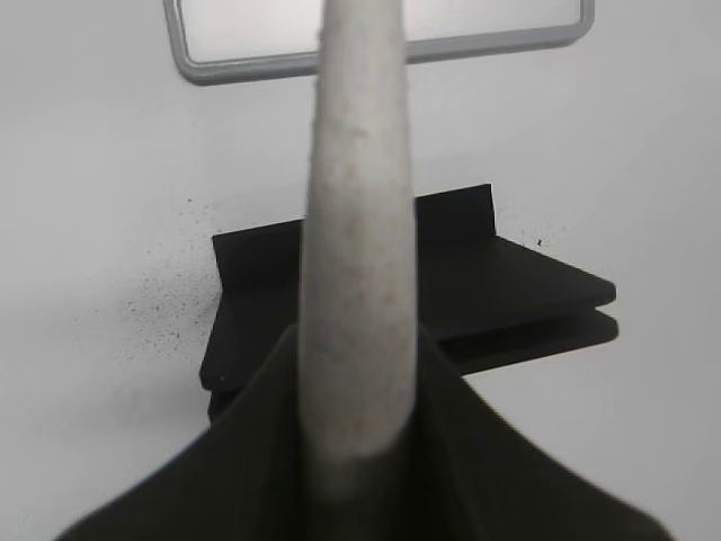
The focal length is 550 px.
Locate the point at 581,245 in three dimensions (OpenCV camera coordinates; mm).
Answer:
(132, -3, 335)

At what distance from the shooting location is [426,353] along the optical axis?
0.334 feet

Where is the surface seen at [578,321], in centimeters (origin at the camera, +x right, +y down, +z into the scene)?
(8.2, 2.7, 21.0)

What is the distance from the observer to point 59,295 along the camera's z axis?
0.956 feet

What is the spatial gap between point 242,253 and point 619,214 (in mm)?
223

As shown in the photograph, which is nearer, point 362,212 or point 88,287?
point 362,212

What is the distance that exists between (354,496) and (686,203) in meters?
0.332

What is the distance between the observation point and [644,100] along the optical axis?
0.323m

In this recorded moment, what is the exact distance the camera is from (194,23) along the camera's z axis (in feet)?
0.894

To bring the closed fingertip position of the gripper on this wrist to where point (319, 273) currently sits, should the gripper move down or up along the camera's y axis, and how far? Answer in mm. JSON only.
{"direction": "up", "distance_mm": 22}

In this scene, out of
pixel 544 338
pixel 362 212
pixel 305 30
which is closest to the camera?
pixel 362 212

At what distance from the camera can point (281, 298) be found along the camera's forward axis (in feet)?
0.896

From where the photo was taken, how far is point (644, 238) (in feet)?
1.120

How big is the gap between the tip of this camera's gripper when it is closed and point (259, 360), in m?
0.090

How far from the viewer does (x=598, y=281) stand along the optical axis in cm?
21.7

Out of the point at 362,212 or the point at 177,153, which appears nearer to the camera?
the point at 362,212

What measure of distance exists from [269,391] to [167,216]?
0.741ft

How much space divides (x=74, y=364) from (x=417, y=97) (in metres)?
0.234

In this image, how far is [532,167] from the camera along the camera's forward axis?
320mm

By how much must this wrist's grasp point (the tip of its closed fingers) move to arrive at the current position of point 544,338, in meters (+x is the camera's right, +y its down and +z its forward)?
(0.068, 0.007, 0.083)

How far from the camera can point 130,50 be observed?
0.275 metres

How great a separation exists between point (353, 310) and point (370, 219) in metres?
0.014

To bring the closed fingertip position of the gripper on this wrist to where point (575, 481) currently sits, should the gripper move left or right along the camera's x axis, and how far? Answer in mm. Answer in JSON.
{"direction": "right", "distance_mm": 26}

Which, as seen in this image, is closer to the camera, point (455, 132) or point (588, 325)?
point (588, 325)

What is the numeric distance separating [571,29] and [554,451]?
0.256 m

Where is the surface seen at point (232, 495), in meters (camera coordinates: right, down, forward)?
(-0.015, 0.028, 0.063)

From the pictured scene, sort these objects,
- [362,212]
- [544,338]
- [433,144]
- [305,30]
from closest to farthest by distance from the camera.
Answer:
1. [362,212]
2. [544,338]
3. [305,30]
4. [433,144]
